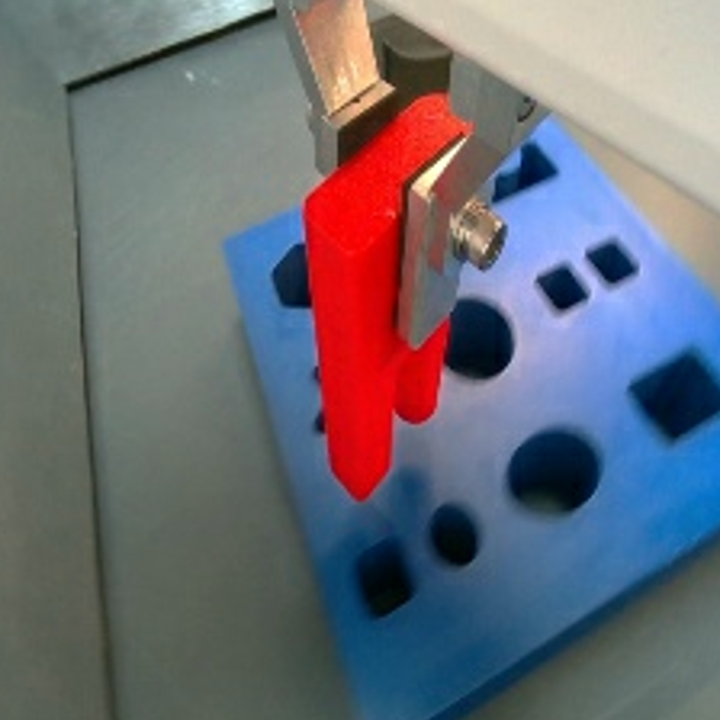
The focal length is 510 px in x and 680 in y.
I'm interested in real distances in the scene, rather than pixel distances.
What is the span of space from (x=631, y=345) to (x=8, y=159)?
433 mm

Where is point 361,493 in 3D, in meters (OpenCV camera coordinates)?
(0.001, 0.038, 0.189)

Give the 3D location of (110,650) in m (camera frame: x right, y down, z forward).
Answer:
(-0.127, 0.111, 0.249)

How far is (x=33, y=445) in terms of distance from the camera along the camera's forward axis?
0.895 ft

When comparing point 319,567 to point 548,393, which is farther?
point 548,393

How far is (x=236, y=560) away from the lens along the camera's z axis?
267 millimetres

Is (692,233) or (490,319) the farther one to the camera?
(692,233)

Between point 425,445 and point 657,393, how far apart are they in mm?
129

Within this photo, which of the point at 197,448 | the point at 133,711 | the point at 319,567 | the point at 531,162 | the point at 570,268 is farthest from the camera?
the point at 531,162

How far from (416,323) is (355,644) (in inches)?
4.48

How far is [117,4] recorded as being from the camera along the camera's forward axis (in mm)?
496

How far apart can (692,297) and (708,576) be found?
10.7cm

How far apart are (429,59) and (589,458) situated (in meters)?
0.250

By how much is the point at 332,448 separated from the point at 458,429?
80 millimetres

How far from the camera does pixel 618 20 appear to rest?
65mm

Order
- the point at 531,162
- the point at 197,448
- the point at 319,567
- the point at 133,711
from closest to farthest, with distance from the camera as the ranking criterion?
the point at 319,567
the point at 133,711
the point at 197,448
the point at 531,162

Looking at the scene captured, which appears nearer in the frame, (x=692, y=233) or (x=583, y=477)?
(x=583, y=477)

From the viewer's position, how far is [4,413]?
270mm

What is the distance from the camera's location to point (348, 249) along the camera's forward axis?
0.381 ft

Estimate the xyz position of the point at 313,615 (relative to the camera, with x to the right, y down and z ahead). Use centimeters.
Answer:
(-2.3, 9.7, 25.1)

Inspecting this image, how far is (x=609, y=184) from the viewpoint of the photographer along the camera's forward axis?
1.010 ft

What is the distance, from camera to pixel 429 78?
0.383 meters

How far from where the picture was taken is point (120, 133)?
0.463 metres
